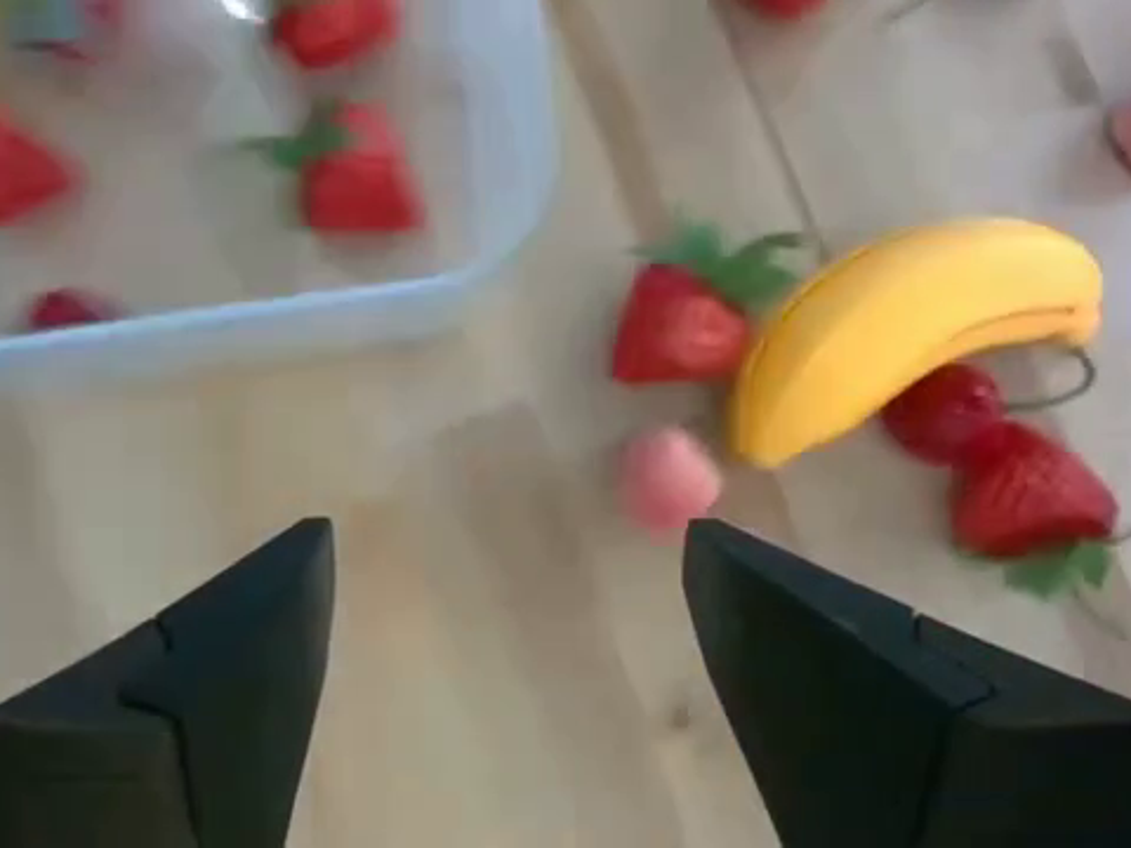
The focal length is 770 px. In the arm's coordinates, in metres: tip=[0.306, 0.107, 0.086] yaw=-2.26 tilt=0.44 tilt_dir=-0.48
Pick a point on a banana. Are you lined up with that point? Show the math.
Banana: at (962, 286)
Going straight down, the gripper lands at: (536, 518)
Offset right in the picture: about 0.098 m
Offset up in the picture: about 0.055 m
Picture right, in the arm's axes = (cos(yaw), sin(yaw)) = (cos(-2.26), sin(-2.26)) = (-0.636, -0.772)
Picture up, in the arm's axes = (-sin(yaw), cos(yaw)) = (0.772, -0.636)
Move = offset right * picture right + offset up * picture up = 0.098 * (-0.636, -0.772) + 0.055 * (0.772, -0.636) = (-0.020, -0.111) m
New position = tip + move = (0.306, 0.107) + (-0.020, -0.111) = (0.286, -0.004) m
Distance to move = sqrt((-0.020)^2 + (-0.111)^2) = 0.113 m
Lined up (within 0.02 m)? 0.113 >= 0.02, so no
